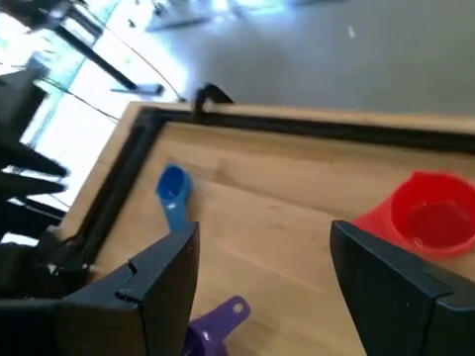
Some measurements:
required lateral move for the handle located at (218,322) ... Left
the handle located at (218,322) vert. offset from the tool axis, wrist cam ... 0.213 m down
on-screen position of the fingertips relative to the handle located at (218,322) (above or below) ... Above
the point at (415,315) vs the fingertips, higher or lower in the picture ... Lower
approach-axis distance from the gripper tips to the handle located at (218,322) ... 0.175 m
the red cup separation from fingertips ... 0.276 m
